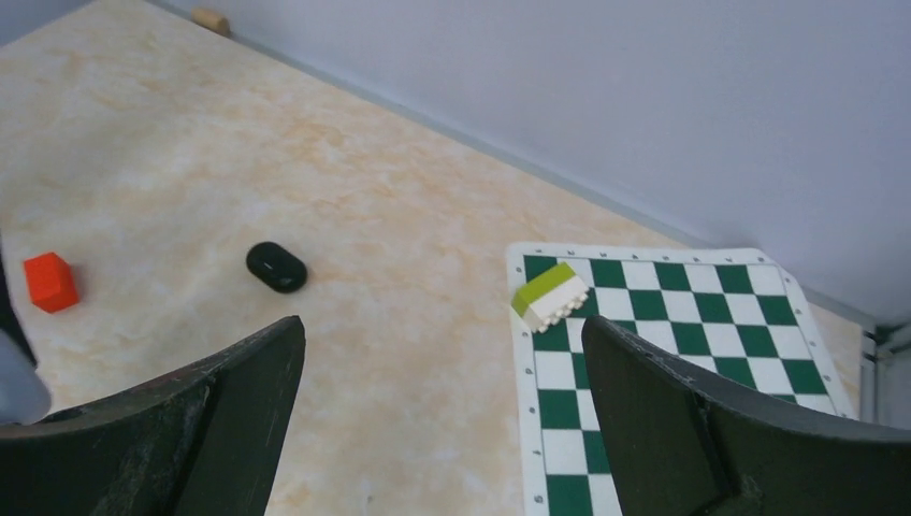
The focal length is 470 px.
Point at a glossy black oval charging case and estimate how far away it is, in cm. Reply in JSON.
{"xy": [276, 268], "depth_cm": 45.3}
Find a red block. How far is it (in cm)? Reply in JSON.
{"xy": [51, 282], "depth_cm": 42.0}
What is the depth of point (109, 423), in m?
0.066
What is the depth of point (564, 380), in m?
0.443
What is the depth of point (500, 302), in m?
0.481
